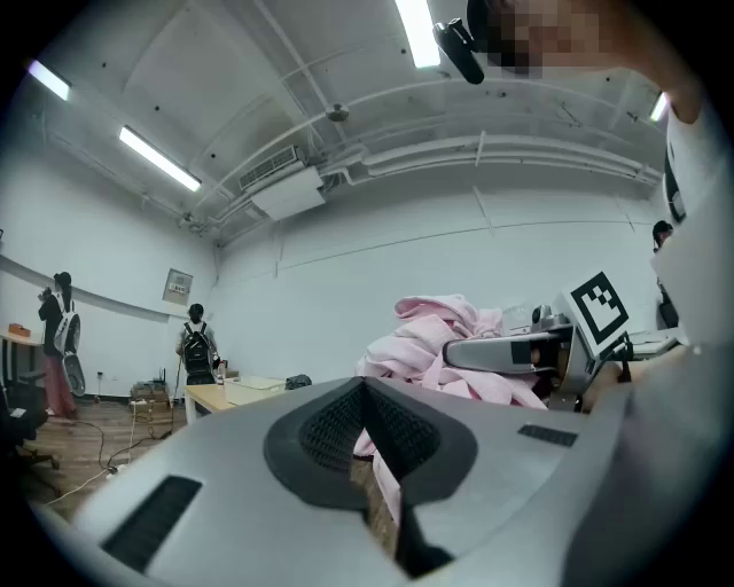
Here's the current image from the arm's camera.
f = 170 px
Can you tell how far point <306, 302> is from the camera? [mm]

1991 millimetres

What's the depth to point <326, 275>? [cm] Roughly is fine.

200 centimetres

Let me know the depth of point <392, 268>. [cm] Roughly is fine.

177 centimetres

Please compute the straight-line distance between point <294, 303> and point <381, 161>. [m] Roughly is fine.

1.86 metres

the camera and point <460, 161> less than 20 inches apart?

no

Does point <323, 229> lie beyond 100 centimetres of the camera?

yes

